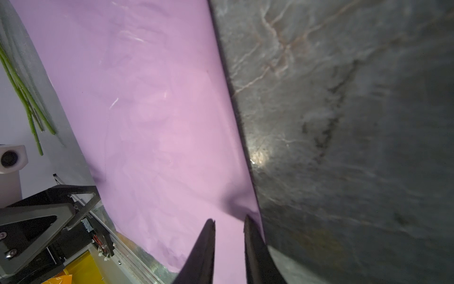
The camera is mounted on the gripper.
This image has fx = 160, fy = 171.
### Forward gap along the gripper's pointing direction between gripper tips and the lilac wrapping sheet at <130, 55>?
~4.2 centimetres

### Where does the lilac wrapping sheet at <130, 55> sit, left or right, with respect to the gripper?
left

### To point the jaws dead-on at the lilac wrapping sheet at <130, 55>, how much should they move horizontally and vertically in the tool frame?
left by 5.6 centimetres and up by 8.5 centimetres

